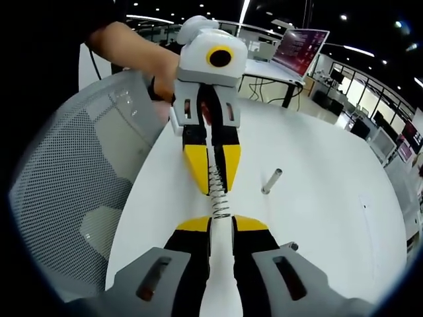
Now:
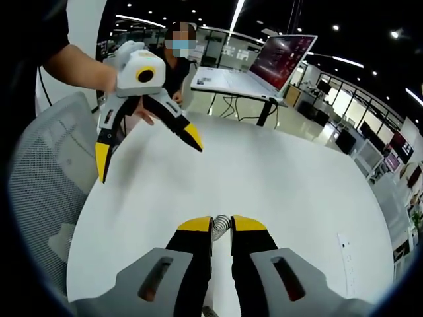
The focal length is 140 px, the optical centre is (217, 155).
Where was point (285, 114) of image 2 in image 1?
[303, 102]
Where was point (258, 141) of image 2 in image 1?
[286, 119]
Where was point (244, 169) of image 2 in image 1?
[281, 138]
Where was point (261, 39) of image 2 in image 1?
[271, 30]
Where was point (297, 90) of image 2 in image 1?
[311, 80]
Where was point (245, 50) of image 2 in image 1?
[256, 41]
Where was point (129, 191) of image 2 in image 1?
hidden
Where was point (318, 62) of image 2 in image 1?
[330, 51]
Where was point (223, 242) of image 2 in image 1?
[276, 189]
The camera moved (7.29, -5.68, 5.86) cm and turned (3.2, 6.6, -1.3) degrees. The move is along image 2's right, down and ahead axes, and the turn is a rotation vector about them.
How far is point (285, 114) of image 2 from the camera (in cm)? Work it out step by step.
In image 1: (303, 102)
Lens distortion: too large to triangulate
Depth by eye ≈ 350.5 cm
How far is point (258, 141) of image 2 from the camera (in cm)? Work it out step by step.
In image 1: (286, 119)
Lens distortion: too large to triangulate
Depth by eye ≈ 43.9 cm
